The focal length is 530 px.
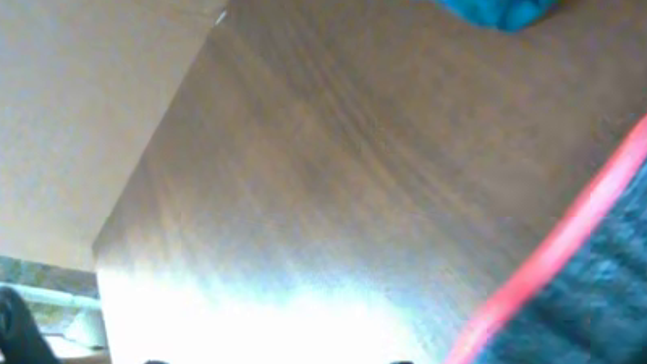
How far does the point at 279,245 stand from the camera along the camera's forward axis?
1.404 ft

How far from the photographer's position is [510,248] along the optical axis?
0.946 ft

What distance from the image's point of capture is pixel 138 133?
67.9 centimetres

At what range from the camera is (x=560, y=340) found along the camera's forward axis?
0.768 ft

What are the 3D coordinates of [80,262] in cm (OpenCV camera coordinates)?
(-36.2, 12.0, 74.7)

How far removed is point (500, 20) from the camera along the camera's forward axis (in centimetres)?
31.5

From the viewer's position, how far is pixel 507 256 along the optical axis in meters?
0.288

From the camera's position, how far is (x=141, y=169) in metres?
0.688

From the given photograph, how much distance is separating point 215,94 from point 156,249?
0.625 feet

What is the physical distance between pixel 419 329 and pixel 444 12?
0.216 meters

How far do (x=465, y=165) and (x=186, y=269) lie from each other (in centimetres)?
31.3

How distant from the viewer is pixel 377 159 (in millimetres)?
379

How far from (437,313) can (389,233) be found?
64 millimetres

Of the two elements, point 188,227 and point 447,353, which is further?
point 188,227

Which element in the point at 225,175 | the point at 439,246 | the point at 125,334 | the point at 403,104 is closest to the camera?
the point at 439,246

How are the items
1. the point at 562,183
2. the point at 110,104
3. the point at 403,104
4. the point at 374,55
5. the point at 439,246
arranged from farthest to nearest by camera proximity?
the point at 110,104, the point at 374,55, the point at 403,104, the point at 439,246, the point at 562,183

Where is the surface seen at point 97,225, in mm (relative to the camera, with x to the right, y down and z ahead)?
(-325, 63, 728)

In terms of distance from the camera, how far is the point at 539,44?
12.42 inches

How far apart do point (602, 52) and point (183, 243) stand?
410 mm

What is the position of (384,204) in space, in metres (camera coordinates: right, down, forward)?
(0.040, 0.016, 0.362)

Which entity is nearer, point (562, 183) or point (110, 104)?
point (562, 183)

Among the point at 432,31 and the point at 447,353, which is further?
the point at 432,31

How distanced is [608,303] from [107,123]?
0.595 metres
